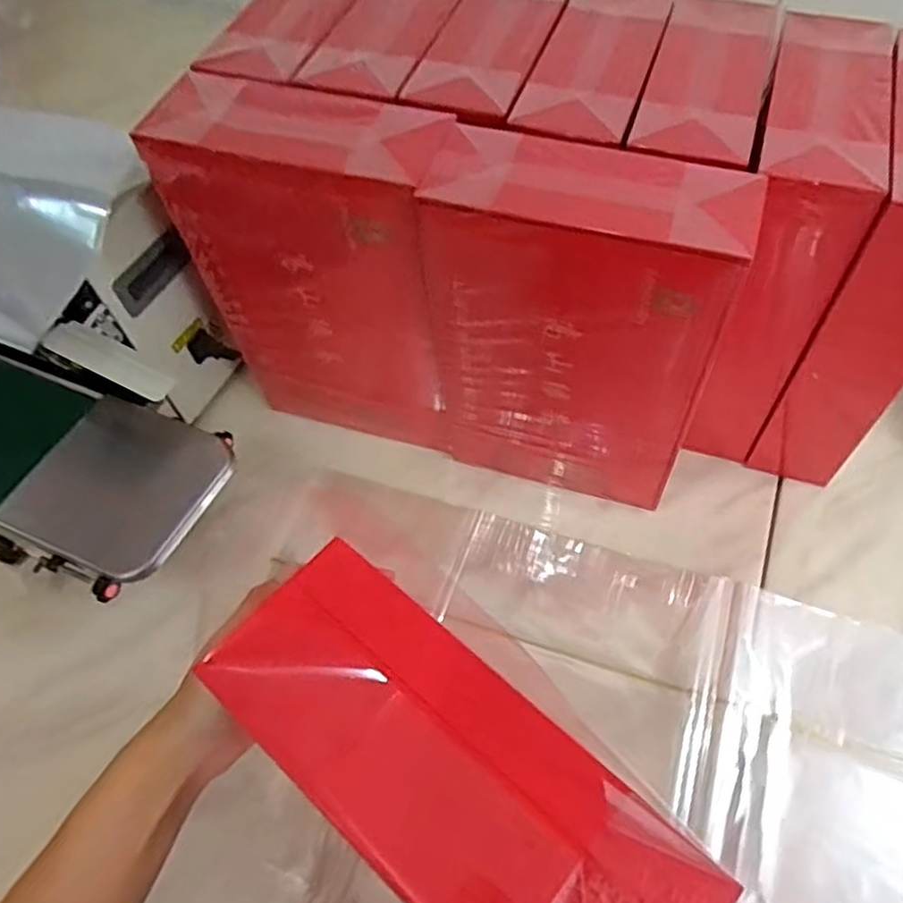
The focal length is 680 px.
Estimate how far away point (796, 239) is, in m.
0.632
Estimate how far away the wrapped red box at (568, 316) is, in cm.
64.0
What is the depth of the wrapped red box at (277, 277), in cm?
67.1
